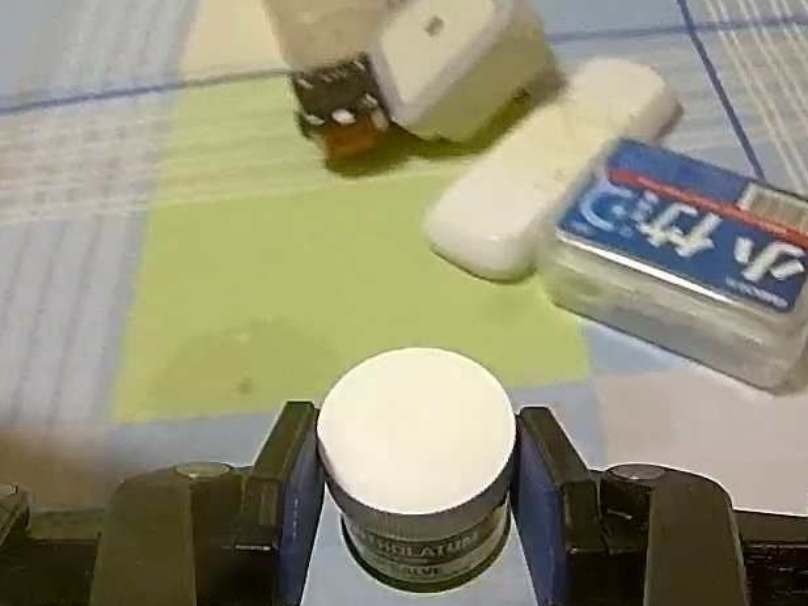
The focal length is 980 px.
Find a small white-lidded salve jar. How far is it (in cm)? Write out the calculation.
Pixel: (415, 432)
Endpoints: (416, 347), (416, 589)
Span in the image = 589 - 347 = 242 px
True span: about 3.5 cm
Distance from the camera = focal length * true span / span in the image = 980 * 3.5 / 242 = 14.2 cm
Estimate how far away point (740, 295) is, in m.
0.26
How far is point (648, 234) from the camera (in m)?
0.28
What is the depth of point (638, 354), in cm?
28.8
